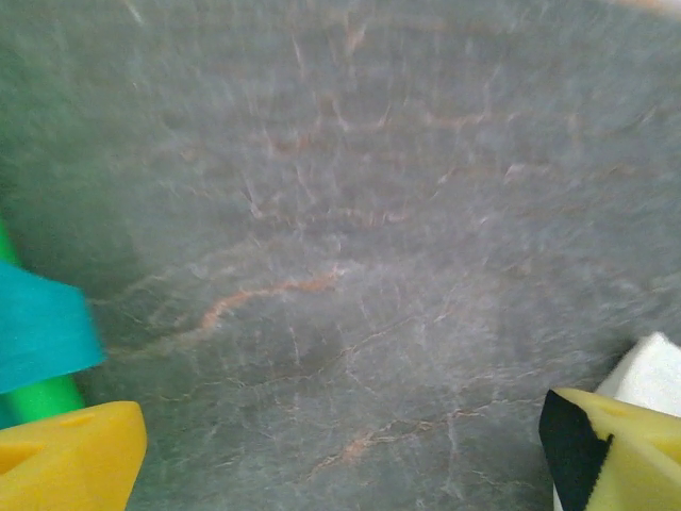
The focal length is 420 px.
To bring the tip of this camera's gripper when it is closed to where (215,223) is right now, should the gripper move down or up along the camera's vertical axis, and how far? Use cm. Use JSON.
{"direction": "up", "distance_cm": 5.4}

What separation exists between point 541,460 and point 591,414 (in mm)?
228

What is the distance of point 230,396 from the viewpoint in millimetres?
236

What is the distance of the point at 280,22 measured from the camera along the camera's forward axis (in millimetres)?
270

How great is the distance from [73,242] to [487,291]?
250mm

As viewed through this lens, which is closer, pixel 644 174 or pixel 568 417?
pixel 568 417

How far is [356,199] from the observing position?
0.264 meters

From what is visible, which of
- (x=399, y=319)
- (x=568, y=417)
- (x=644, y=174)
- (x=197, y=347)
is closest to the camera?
(x=568, y=417)

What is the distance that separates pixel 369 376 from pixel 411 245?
85mm

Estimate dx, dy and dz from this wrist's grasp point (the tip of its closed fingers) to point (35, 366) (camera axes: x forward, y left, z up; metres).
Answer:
(0.034, 0.093, 0.001)

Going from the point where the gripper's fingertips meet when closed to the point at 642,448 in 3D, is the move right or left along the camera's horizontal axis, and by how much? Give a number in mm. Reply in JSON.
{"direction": "right", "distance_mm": 46}

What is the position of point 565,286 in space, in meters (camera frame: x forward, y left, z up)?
(0.281, -0.156, -0.021)

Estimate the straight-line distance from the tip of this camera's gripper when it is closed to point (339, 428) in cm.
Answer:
16.4

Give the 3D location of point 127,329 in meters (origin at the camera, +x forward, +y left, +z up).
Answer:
(0.231, 0.116, -0.041)

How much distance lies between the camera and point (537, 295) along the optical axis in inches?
10.90

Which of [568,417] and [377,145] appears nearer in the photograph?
[568,417]

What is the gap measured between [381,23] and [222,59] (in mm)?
110

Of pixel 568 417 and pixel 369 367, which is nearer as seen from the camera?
pixel 568 417

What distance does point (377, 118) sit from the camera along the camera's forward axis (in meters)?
0.273

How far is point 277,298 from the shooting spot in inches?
9.74

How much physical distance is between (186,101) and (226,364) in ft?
0.521

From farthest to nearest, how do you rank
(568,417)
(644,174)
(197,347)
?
(644,174) > (197,347) > (568,417)

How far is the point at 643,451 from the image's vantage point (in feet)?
0.209

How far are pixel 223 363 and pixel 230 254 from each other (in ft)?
0.205

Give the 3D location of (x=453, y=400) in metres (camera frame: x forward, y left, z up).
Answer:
(0.258, -0.073, -0.089)

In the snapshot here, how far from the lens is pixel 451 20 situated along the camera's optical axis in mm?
292

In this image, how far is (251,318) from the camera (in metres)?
0.243
